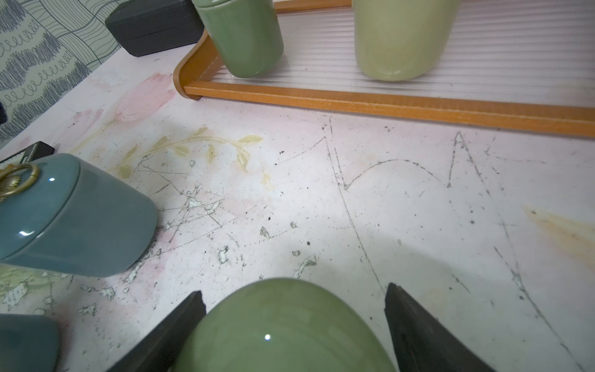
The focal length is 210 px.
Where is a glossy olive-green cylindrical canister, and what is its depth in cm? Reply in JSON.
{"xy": [240, 24], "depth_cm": 19.6}
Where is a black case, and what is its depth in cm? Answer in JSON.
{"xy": [151, 26], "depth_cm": 35.9}
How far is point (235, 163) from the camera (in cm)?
21.4
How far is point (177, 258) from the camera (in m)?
0.179
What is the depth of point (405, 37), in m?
0.156
